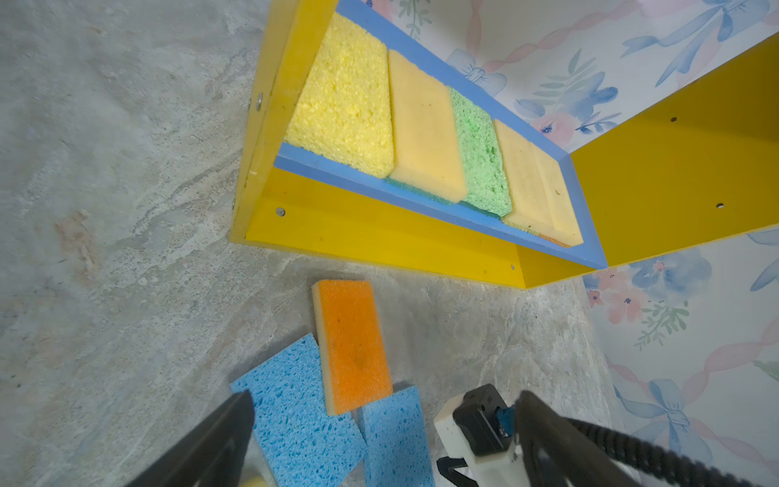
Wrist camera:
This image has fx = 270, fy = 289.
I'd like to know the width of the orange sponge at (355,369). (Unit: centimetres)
6.8 cm

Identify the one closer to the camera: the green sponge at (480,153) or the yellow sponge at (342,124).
the yellow sponge

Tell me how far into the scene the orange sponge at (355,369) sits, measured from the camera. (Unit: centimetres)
26.4 cm

